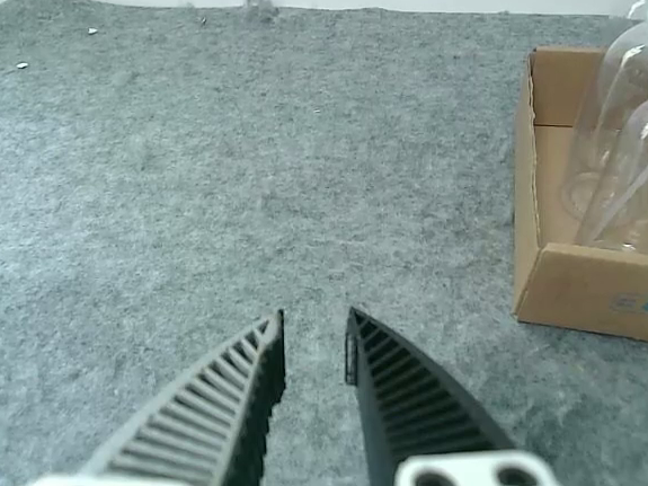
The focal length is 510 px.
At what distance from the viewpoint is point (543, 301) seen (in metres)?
0.22

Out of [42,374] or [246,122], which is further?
[246,122]

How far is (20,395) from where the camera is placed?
24.2cm

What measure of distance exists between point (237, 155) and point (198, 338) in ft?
0.46

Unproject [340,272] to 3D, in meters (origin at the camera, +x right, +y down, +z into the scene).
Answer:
(0.009, 0.015, 0.267)

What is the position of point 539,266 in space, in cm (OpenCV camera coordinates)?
(8.7, 1.0, 20.3)

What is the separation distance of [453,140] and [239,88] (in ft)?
0.56

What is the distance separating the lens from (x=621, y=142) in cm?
21.1

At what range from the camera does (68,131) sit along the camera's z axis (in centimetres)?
38.0

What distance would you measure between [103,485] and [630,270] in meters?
0.19

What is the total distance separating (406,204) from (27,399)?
21.5 centimetres

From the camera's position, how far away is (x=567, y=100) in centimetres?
30.6

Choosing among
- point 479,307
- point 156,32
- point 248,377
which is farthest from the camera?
point 156,32

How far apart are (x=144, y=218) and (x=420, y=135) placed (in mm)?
182

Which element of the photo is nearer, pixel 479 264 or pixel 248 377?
pixel 248 377

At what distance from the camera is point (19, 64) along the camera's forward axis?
453mm

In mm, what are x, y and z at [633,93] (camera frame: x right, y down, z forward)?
(129, -62, 208)

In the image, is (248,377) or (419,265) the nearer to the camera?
(248,377)

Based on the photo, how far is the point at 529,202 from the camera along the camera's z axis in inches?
9.20

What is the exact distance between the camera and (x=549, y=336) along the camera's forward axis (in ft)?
0.76

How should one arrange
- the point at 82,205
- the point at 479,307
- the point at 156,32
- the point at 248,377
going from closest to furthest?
the point at 248,377, the point at 479,307, the point at 82,205, the point at 156,32

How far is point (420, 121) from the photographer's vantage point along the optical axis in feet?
1.13

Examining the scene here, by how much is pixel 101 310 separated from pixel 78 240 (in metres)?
0.06
